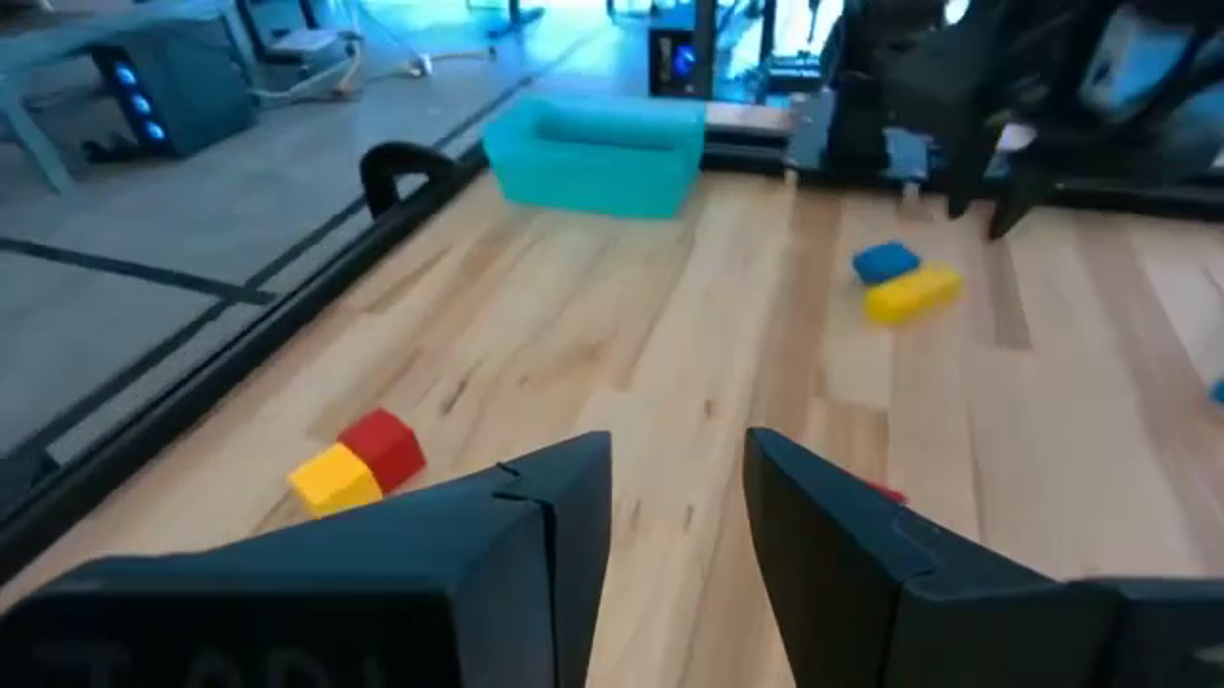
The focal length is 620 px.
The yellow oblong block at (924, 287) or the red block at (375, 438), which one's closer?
Pretty sure it's the red block.
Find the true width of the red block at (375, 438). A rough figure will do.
The red block at (375, 438): about 28 millimeters.
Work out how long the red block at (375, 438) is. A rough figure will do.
Around 41 millimeters, longest side.
